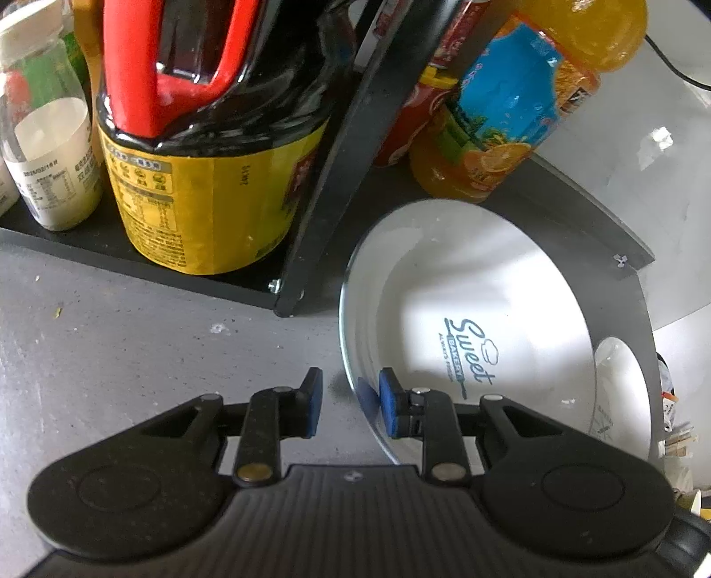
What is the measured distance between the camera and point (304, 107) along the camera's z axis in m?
0.088

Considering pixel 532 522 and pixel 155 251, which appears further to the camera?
pixel 155 251

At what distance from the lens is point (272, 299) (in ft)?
0.528

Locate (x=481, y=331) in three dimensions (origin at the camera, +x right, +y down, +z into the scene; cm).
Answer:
(8.9, 2.3, 21.5)

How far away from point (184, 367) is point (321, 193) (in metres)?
0.116

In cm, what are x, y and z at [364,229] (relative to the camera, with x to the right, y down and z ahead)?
(0.8, -4.6, 22.2)

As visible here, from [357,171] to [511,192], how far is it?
1.000 feet

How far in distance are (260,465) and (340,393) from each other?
4.51 inches

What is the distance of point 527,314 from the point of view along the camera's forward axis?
22.6cm

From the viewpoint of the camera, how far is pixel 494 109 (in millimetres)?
177

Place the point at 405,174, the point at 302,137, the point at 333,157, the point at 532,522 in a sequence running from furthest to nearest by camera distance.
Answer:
the point at 405,174 → the point at 302,137 → the point at 333,157 → the point at 532,522

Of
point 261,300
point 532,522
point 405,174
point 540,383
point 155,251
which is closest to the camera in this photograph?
point 532,522

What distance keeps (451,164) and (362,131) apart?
18.3 cm

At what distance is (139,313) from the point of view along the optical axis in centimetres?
14.8

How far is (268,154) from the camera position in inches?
3.68

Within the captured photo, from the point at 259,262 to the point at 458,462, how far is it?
131 millimetres

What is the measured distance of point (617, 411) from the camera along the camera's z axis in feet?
0.825

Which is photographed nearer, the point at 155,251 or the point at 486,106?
the point at 155,251

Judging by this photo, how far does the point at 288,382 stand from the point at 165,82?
0.477 ft

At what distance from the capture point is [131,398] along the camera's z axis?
13.1 centimetres

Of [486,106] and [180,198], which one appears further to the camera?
[486,106]

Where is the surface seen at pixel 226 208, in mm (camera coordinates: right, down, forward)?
(-44, -31, 107)

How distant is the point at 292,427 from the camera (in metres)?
0.098
